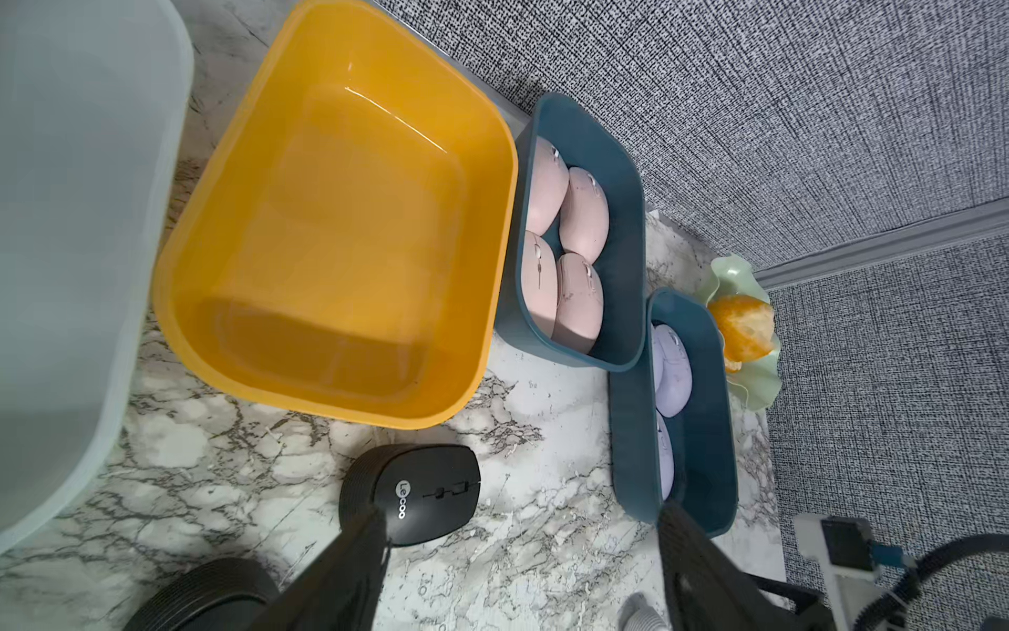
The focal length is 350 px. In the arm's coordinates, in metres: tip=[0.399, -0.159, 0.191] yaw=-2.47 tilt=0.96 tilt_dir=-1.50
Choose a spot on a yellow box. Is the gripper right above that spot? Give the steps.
Yellow box: at (327, 274)
Going straight down, the gripper lands at: (353, 469)
Error right in the picture ≈ -0.027 m
Error up in the picture ≈ 0.116 m
Picture right, in the arm's axes = (cos(yaw), sin(yaw)) = (cos(-2.47), sin(-2.47)) = (-0.783, -0.622)
Picture up, in the arm's axes = (-sin(yaw), cos(yaw)) = (0.622, -0.783)
Move = error right × picture right + error up × picture up = -0.027 × (-0.783, -0.622) + 0.116 × (0.622, -0.783) = (0.093, -0.074) m
Target = tip + move = (0.399, -0.159) + (0.093, -0.074) = (0.492, -0.233) m
Length of the move = √(0.093² + (-0.074)²) = 0.119 m
Lined up (within 0.02 m)? 0.119 ≥ 0.02, so no
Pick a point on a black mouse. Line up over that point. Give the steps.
Black mouse: at (418, 480)
Going straight down, the gripper lands at: (353, 469)
Error right in the picture ≈ 0.036 m
Error up in the picture ≈ -0.008 m
Picture right, in the arm's axes = (cos(yaw), sin(yaw)) = (cos(-2.47), sin(-2.47)) = (-0.783, -0.622)
Picture up, in the arm's axes = (-sin(yaw), cos(yaw)) = (0.622, -0.783)
Move = error right × picture right + error up × picture up = 0.036 × (-0.783, -0.622) + (-0.008) × (0.622, -0.783) = (-0.033, -0.016) m
Target = tip + move = (0.399, -0.159) + (-0.033, -0.016) = (0.366, -0.175) m
Length of the move = √((-0.033)² + (-0.016)²) = 0.037 m
Already lined up (within 0.02 m)? 0.037 ≥ 0.02, so no
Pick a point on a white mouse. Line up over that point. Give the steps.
White mouse: at (674, 388)
Going straight down, the gripper lands at: (353, 469)
Error right in the picture ≈ 0.336 m
Error up in the picture ≈ 0.061 m
Picture right, in the arm's axes = (cos(yaw), sin(yaw)) = (cos(-2.47), sin(-2.47)) = (-0.783, -0.622)
Picture up, in the arm's axes = (-sin(yaw), cos(yaw)) = (0.622, -0.783)
Move = error right × picture right + error up × picture up = 0.336 × (-0.783, -0.622) + 0.061 × (0.622, -0.783) = (-0.225, -0.257) m
Target = tip + move = (0.399, -0.159) + (-0.225, -0.257) = (0.174, -0.416) m
Length of the move = √((-0.225)² + (-0.257)²) = 0.342 m
Already lined up (within 0.02 m)? 0.342 ≥ 0.02, so no
